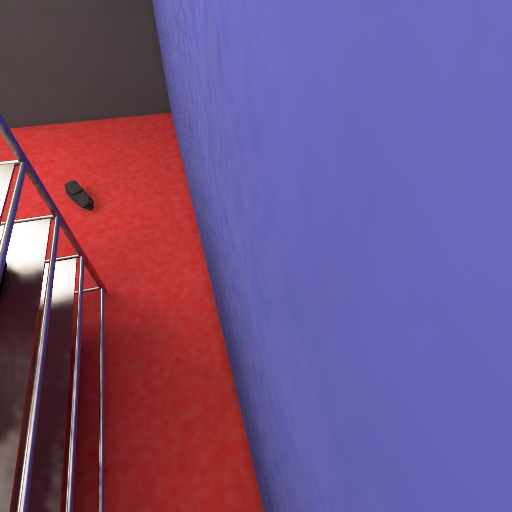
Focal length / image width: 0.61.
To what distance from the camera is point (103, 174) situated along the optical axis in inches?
90.61

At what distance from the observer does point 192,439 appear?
1315 millimetres

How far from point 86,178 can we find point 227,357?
1650 mm

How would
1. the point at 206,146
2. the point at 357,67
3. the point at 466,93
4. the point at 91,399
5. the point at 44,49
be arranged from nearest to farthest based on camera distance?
the point at 466,93
the point at 357,67
the point at 206,146
the point at 91,399
the point at 44,49

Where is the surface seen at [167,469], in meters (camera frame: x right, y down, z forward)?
(-0.344, 0.829, 1.249)

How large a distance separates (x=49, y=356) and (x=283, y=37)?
1310 millimetres

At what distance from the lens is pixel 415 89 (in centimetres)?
11.6

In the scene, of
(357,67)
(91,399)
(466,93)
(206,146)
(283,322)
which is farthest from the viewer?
(91,399)

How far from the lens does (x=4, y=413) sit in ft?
2.677

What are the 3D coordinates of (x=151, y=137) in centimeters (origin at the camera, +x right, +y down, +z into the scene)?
(-84.7, -96.0, 260.8)

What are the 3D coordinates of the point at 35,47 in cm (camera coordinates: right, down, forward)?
(-153.8, -145.4, 224.4)

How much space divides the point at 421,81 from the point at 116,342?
5.517 ft

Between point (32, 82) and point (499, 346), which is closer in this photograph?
point (499, 346)

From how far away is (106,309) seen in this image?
5.428ft

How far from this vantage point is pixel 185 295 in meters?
1.726

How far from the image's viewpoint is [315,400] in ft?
1.004

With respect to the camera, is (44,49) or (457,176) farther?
(44,49)

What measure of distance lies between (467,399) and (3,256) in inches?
39.46

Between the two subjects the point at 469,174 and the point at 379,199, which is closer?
the point at 469,174

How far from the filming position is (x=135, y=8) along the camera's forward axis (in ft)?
7.313

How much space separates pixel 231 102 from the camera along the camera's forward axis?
41.3 centimetres

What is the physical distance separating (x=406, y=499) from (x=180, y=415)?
4.494 feet

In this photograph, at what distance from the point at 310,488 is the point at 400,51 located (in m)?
0.455
